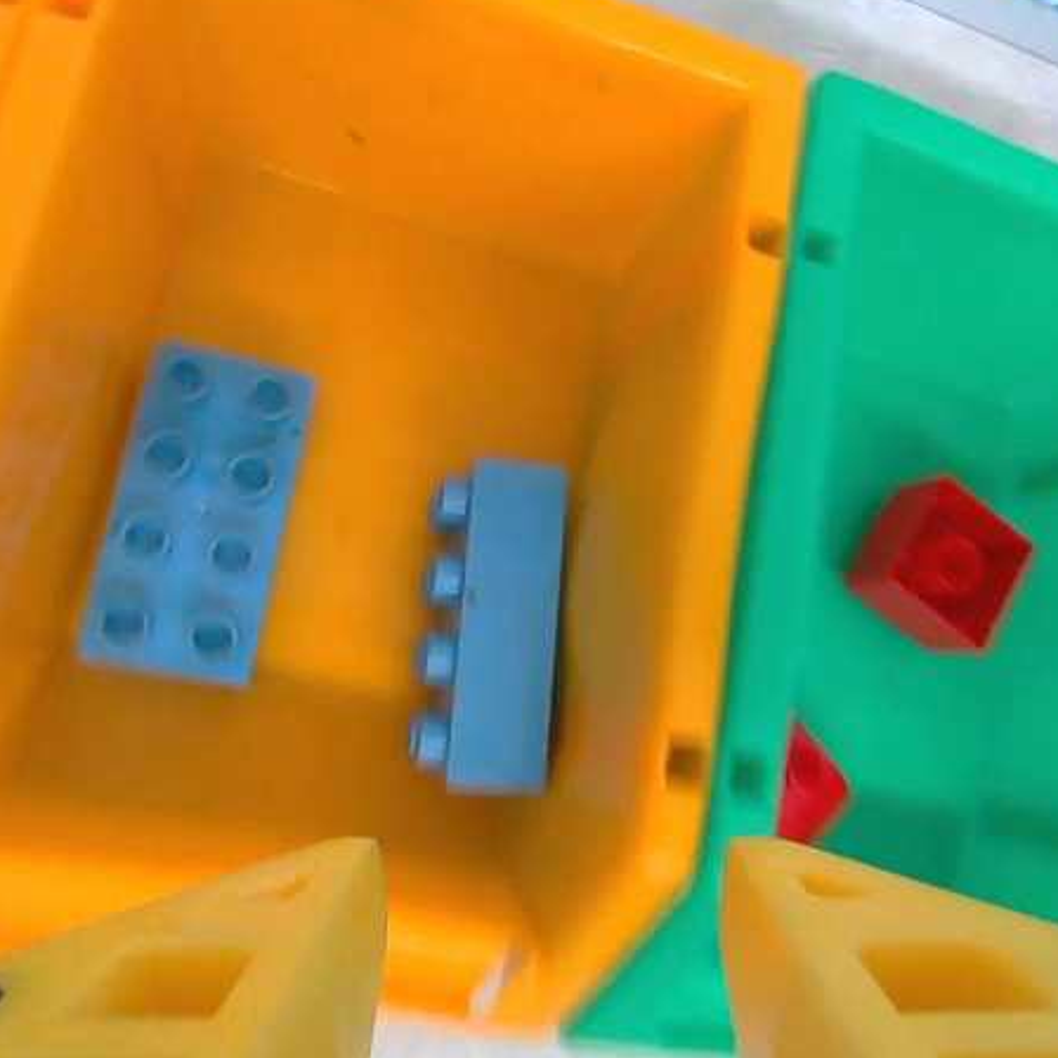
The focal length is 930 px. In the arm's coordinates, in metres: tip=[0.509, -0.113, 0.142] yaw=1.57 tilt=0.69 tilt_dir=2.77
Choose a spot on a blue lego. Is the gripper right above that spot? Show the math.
Blue lego: pixel (178, 593)
Where the gripper would land: (400, 795)
Offset right in the image ≈ -0.046 m
Offset up in the image ≈ 0.040 m
Image right, in the arm's axes = (cos(yaw), sin(yaw)) = (cos(1.57), sin(1.57)) = (0.001, 1.000)
Image up, in the arm's axes = (-sin(yaw), cos(yaw)) = (-1.000, 0.001)
Move = offset right · image right + offset up · image up = -0.046 · (0.001, 1.000) + 0.040 · (-1.000, 0.001) = (-0.040, -0.046) m
Target = tip + move = (0.509, -0.113) + (-0.040, -0.046) = (0.469, -0.159) m
Length of the move = √((-0.040)² + (-0.046)²) = 0.061 m
Lined up (within 0.02 m)? 0.061 ≥ 0.02, so no
